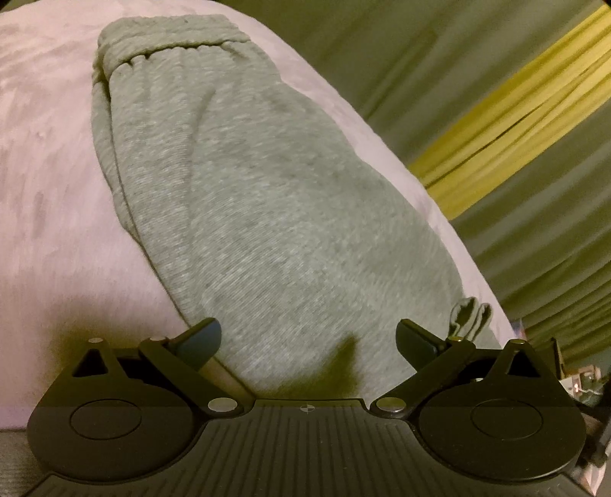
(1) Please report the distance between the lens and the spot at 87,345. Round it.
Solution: Approximately 7 cm
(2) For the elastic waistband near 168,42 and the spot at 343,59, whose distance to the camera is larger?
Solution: The spot at 343,59
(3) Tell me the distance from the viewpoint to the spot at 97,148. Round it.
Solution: Approximately 13 cm
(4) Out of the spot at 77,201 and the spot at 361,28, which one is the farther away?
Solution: The spot at 361,28
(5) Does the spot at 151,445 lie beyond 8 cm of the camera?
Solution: No
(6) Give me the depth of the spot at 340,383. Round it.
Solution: Approximately 15 cm
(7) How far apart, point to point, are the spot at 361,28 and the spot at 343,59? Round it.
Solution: Approximately 15 cm
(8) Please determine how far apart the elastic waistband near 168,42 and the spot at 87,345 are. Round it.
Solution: Approximately 18 cm
